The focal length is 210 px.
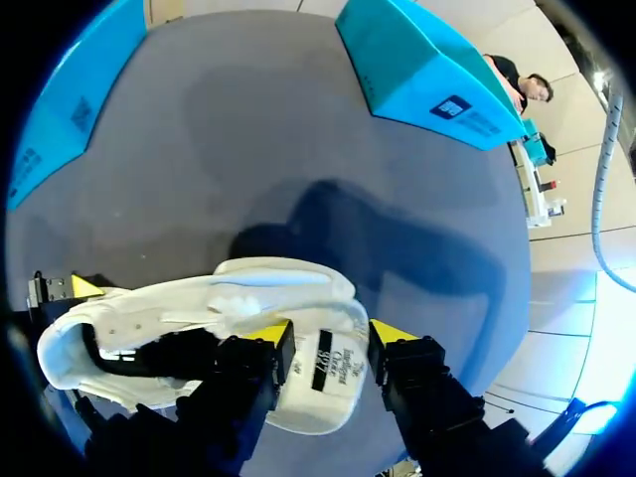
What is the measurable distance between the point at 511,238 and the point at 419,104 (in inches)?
17.33

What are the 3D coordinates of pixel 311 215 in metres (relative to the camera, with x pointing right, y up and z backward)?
(-0.020, 0.029, -0.207)

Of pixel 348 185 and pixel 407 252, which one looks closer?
pixel 348 185

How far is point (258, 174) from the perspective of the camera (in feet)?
0.622

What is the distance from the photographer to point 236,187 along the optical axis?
0.181 m

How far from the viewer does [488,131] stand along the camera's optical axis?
11.07 inches

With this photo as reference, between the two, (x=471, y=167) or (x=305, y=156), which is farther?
(x=471, y=167)

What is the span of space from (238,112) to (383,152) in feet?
0.606

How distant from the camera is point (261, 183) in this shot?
0.624 ft

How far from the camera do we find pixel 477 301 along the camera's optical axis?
315mm

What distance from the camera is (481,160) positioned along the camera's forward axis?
37.0 centimetres

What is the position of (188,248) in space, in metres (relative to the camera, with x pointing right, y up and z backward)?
(-0.131, -0.004, -0.160)

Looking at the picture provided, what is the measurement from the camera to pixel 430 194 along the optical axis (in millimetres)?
277

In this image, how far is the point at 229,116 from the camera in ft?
0.586

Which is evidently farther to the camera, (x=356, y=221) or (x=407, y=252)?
(x=407, y=252)

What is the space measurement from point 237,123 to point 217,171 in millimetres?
60

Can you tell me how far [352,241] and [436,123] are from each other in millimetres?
253

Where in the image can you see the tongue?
(323, 382)
